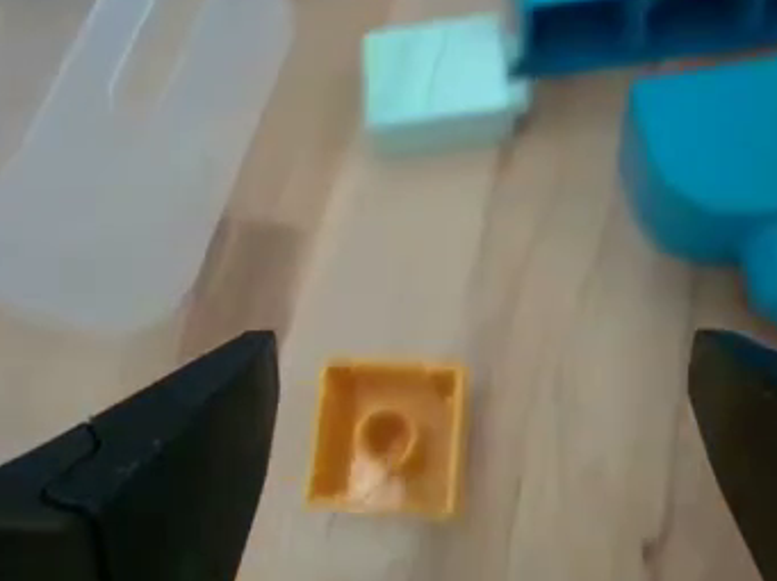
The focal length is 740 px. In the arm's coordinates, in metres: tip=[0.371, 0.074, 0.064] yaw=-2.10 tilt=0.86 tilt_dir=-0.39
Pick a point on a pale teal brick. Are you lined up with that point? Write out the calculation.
Pale teal brick: pixel (443, 76)
Spot straight below the gripper: (523, 465)
Gap right in the image ≈ -0.014 m
Gap up in the image ≈ 0.099 m
Image right, in the arm's axes = (cos(yaw), sin(yaw)) = (cos(-2.10), sin(-2.10)) = (-0.505, -0.863)
Image up, in the arm's axes = (-sin(yaw), cos(yaw)) = (0.863, -0.505)
Move = gap right * image right + gap up * image up = -0.014 * (-0.505, -0.863) + 0.099 * (0.863, -0.505) = (0.093, -0.038) m
Target = tip + move = (0.371, 0.074) + (0.093, -0.038) = (0.464, 0.036) m
Distance to move = sqrt(0.093^2 + (-0.038)^2) = 0.100 m
Lined up (within 0.02 m)? 0.100 >= 0.02, so no
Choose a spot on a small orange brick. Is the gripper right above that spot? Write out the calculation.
Small orange brick: pixel (386, 431)
Spot straight below the gripper: (523, 465)
Gap right in the image ≈ -0.028 m
Gap up in the image ≈ 0.004 m
Image right, in the arm's axes = (cos(yaw), sin(yaw)) = (cos(-2.10), sin(-2.10)) = (-0.505, -0.863)
Image up, in the arm's axes = (-sin(yaw), cos(yaw)) = (0.863, -0.505)
Move = gap right * image right + gap up * image up = -0.028 * (-0.505, -0.863) + 0.004 * (0.863, -0.505) = (0.018, 0.022) m
Target = tip + move = (0.371, 0.074) + (0.018, 0.022) = (0.389, 0.096) m
Distance to move = sqrt(0.018^2 + 0.022^2) = 0.028 m
Lined up (within 0.02 m)? 0.028 >= 0.02, so no
